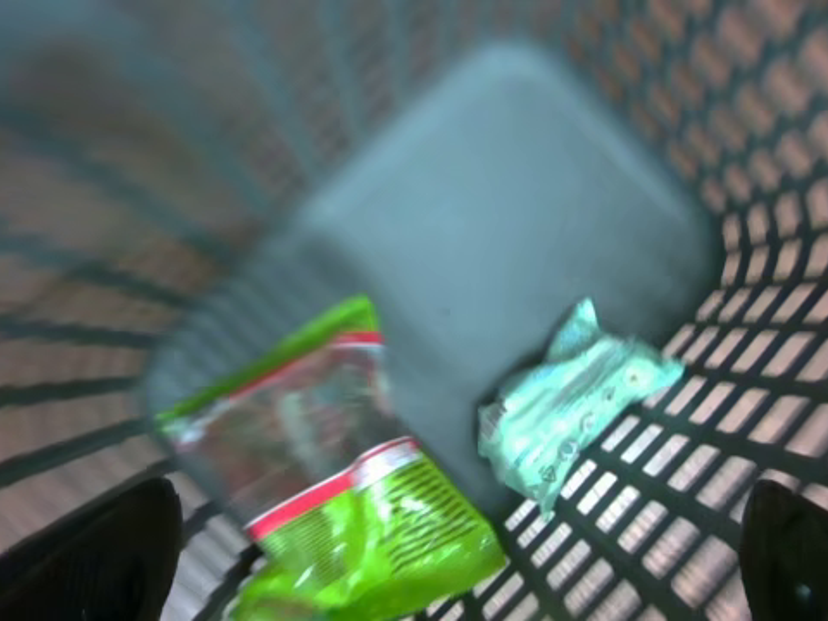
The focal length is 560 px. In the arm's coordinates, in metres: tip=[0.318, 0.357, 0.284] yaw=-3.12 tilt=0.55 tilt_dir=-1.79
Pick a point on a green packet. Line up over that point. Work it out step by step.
Green packet: pixel (378, 544)
Going straight down, the gripper lands at: (392, 397)
Offset right in the picture ≈ -0.008 m
Offset up in the picture ≈ -0.071 m
Picture right, in the arm's axes = (cos(yaw), sin(yaw)) = (cos(-3.12), sin(-3.12)) = (-1.000, -0.022)
Picture up, in the arm's axes = (-sin(yaw), cos(yaw)) = (0.022, -1.000)
Move = offset right × picture right + offset up × picture up = -0.008 × (-1.000, -0.022) + (-0.071) × (0.022, -1.000) = (0.006, 0.071) m
New position = tip + move = (0.318, 0.357) + (0.006, 0.071) = (0.324, 0.428) m
Distance to move = √(0.006² + 0.071²) = 0.071 m
Lined up before the move (within 0.02 m)? 0.071 ≥ 0.02, so no
